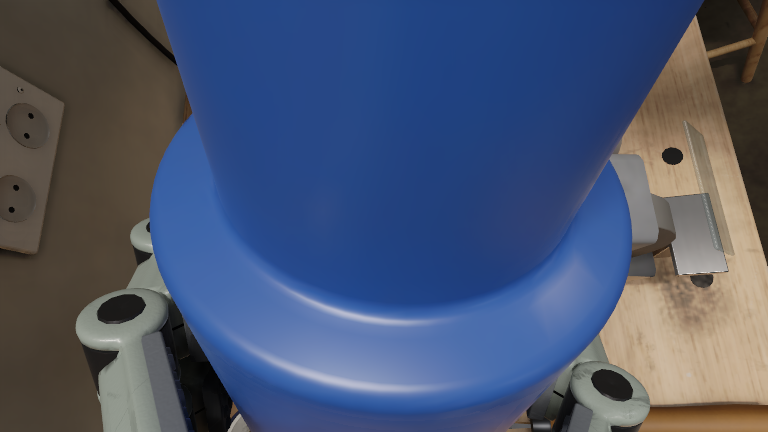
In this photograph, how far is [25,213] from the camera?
38.8 centimetres

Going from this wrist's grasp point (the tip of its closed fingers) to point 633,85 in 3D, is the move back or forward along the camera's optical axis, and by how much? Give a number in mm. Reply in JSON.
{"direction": "back", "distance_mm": 108}

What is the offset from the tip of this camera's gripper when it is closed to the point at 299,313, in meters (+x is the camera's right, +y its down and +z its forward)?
(-0.009, -0.001, -0.089)

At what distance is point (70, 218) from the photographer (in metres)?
0.440

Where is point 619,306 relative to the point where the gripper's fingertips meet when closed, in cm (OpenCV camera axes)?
(22.0, 7.1, 28.7)

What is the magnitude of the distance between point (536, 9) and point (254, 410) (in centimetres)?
6.7

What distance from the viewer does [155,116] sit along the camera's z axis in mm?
571

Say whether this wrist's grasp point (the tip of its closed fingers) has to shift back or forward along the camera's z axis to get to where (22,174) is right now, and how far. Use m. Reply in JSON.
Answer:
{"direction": "forward", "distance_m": 0.244}

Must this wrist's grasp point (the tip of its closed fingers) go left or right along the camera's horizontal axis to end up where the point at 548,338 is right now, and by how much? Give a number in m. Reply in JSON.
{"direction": "right", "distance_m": 0.022}

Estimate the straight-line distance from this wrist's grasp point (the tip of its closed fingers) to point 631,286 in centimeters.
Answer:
37.4

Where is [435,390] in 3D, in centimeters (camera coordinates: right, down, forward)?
(0.6, 2.0, 5.3)

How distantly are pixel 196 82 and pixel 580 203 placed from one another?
0.141 feet

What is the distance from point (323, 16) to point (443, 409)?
0.143ft

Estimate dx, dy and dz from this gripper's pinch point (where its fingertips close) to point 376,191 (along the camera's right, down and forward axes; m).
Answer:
(0.001, -0.015, -0.105)

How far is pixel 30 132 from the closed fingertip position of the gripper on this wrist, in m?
0.404

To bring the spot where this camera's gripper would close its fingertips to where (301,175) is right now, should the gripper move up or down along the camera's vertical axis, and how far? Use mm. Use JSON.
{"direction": "up", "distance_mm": 17}

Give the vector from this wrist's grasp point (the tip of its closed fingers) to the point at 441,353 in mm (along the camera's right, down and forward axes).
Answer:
(8, 3, -91)

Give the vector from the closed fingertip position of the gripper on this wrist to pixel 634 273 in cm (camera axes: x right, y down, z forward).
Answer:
(20.9, 3.4, 24.0)

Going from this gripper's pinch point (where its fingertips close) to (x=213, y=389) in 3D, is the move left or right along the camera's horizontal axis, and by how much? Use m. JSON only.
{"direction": "left", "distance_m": 0.036}

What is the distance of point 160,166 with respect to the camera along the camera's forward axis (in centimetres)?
7.2
